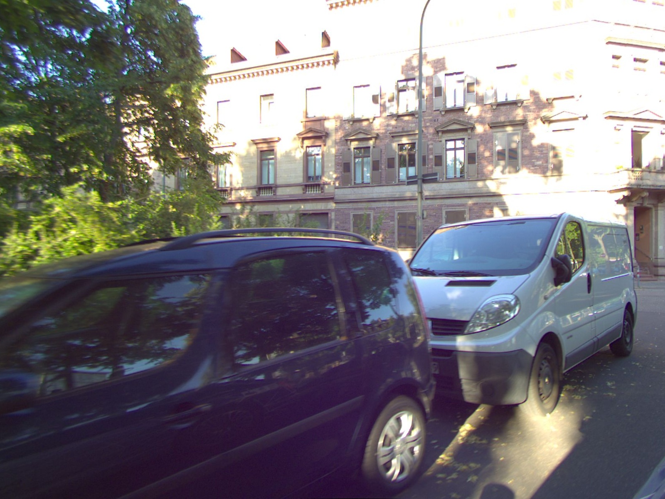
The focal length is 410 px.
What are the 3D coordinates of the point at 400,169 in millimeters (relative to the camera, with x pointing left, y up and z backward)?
(-4061, 4595, -24464)

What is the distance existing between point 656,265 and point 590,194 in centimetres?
538

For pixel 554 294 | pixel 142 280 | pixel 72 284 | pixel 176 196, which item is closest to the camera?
pixel 72 284

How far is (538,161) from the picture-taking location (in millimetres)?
21553

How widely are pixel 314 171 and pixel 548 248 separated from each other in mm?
23234

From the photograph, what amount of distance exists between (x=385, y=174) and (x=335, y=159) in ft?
11.1

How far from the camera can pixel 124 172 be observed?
20567 millimetres

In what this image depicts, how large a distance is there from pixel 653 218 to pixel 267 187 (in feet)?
73.9

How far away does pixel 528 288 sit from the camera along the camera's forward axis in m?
3.69

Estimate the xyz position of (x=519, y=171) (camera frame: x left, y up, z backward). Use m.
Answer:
(-10.12, 4.04, -21.82)

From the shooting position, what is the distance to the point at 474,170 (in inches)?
892

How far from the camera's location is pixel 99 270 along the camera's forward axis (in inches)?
69.5

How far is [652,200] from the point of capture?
831 inches

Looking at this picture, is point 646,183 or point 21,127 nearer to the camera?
point 21,127

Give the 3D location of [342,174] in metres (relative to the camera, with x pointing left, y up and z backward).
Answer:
(-0.65, 4.47, -25.47)

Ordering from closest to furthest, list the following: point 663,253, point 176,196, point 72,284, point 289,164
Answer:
point 72,284, point 176,196, point 663,253, point 289,164

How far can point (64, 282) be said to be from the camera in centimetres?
167

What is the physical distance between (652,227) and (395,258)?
24966mm

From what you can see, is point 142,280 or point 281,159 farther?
point 281,159

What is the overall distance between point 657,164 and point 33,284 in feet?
86.4

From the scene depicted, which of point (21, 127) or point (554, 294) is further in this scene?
point (21, 127)

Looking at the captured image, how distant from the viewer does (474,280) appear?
4045 mm

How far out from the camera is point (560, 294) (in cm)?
401
